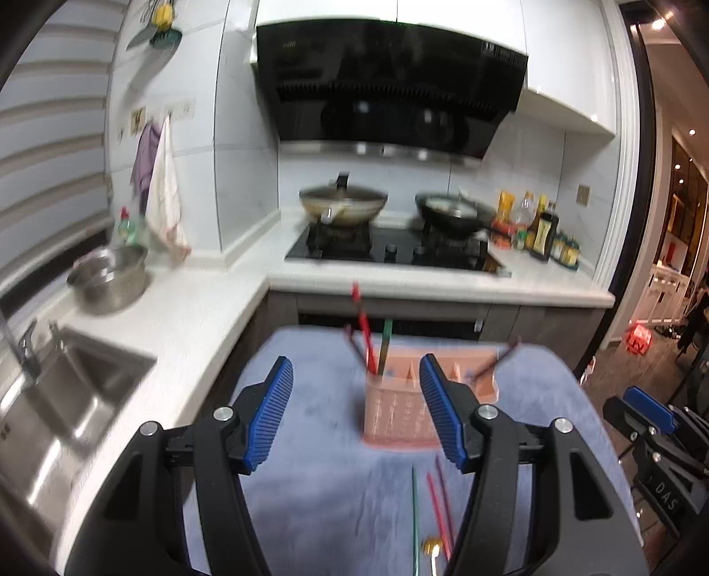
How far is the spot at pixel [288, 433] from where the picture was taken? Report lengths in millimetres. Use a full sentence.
From the lens, the spot at pixel [288, 433] is about 372 millimetres away.
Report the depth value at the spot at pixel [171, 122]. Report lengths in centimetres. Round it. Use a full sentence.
Seen from the camera, the spot at pixel [171, 122] lies at a depth of 53 centimetres.
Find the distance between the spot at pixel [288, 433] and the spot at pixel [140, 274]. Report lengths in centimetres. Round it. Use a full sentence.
As the crow flies, the spot at pixel [288, 433] to the spot at pixel [140, 274] is 57 centimetres.
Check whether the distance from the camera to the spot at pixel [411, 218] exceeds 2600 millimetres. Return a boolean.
false
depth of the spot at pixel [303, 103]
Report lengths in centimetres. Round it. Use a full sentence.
From the lens, the spot at pixel [303, 103] is about 85 centimetres away.
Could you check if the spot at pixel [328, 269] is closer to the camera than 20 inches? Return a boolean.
false
